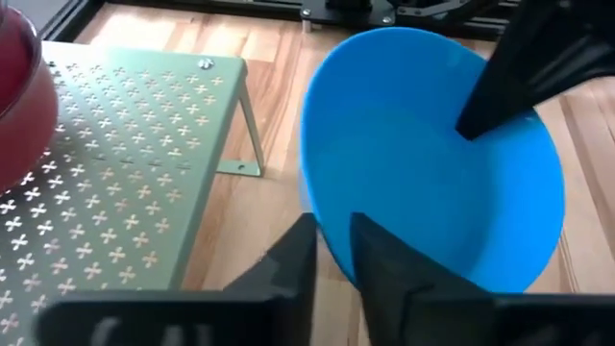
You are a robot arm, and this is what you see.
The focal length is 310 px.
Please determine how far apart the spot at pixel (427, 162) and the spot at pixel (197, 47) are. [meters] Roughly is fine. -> ~0.32 m
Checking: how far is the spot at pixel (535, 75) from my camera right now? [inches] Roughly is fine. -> Its depth is about 5 in.
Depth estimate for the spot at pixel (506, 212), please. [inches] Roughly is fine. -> I'd say 6 in.
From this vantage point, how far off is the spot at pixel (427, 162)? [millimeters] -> Roughly 173 mm from the viewpoint.
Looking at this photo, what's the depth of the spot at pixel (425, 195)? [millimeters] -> Roughly 168 mm from the viewpoint.
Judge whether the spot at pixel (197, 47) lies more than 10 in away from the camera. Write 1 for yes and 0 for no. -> 1
